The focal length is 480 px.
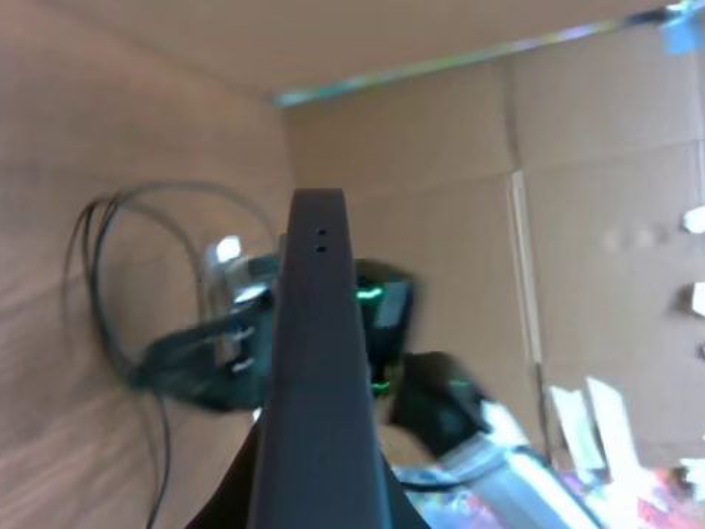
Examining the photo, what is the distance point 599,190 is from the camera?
89.0cm

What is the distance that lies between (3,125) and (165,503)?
0.40 meters

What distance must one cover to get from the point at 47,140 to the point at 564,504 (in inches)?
21.61

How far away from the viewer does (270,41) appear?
647 mm

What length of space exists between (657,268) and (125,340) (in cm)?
88.8

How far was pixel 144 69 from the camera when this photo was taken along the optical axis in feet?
1.83

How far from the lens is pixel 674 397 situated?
923 mm

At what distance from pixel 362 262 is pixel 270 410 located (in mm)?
343

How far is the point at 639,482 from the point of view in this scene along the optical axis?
3.151 feet

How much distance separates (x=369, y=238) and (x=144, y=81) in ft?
1.79

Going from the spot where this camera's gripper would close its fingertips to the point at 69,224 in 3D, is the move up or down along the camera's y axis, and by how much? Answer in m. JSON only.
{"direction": "up", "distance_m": 0.071}

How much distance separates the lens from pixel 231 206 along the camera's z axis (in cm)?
72.6

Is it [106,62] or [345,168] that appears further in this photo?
[345,168]

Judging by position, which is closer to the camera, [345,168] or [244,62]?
[244,62]

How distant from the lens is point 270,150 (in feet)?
3.01

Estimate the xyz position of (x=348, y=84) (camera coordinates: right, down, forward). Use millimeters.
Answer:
(-8, -351, 933)

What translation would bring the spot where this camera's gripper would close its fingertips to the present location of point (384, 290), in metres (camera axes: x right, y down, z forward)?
(0.032, -0.013, 0.295)

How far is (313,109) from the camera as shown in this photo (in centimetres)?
97.4

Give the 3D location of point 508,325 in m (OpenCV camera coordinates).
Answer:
(0.306, 0.120, 0.961)

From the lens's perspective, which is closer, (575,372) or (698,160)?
(698,160)

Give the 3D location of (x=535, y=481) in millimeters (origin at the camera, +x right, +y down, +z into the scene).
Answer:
(153, 182, 408)

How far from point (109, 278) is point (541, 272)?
765 millimetres

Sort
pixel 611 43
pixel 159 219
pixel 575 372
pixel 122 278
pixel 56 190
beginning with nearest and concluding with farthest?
pixel 56 190, pixel 122 278, pixel 159 219, pixel 611 43, pixel 575 372

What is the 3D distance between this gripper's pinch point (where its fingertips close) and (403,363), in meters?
0.32

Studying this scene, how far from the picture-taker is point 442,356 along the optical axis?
0.44m

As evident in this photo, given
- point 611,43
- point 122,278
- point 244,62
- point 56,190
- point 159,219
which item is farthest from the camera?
point 611,43

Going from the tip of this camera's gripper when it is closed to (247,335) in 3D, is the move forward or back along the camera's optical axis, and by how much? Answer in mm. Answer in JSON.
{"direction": "forward", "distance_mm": 237}
